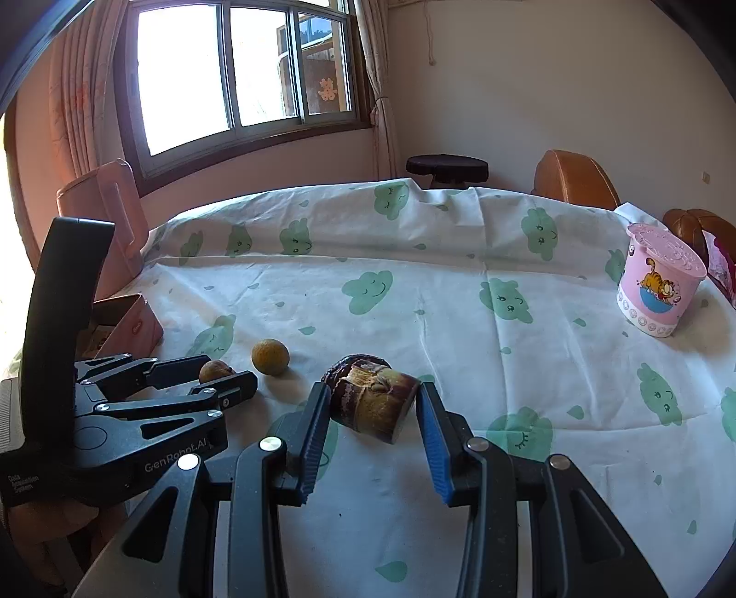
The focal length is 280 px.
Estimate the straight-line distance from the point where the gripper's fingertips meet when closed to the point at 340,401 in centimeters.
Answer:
2.2

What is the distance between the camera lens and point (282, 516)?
11.2 centimetres

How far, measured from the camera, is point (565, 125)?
138.8 centimetres

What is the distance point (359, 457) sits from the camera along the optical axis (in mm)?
138

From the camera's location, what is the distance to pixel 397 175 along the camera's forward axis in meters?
2.131

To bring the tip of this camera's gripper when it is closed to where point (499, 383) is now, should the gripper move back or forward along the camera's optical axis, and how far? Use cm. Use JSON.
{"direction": "forward", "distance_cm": 3.5}

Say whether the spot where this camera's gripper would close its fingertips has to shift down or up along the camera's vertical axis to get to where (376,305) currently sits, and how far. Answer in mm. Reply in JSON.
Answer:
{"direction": "up", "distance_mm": 46}

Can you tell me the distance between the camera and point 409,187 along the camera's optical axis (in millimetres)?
313

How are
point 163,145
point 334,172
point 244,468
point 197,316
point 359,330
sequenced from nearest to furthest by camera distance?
point 244,468 → point 359,330 → point 197,316 → point 163,145 → point 334,172

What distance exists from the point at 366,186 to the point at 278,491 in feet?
1.106

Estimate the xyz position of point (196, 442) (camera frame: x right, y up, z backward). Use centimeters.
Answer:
(-7.0, -5.0, -8.9)

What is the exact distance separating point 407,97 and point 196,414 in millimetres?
2578

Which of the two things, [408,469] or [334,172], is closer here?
[408,469]

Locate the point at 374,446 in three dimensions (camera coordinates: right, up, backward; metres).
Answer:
(0.002, -0.070, -0.142)

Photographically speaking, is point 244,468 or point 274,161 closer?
point 244,468

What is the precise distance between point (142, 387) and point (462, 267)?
29.6 cm

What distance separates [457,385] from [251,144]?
1.503 meters

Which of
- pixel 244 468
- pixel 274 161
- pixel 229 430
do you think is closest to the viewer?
pixel 244 468

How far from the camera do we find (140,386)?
0.135m

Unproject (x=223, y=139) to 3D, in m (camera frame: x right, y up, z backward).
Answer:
(-0.735, 0.880, -1.055)

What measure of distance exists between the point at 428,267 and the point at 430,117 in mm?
2293

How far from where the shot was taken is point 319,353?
200mm

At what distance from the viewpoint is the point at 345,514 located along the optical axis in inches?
4.47

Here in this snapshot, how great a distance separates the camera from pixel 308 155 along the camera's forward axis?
1.504 meters

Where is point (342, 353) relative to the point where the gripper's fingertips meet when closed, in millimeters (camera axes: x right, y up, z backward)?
(-21, 10, -69)

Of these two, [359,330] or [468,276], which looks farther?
[468,276]

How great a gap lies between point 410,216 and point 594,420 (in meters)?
0.260
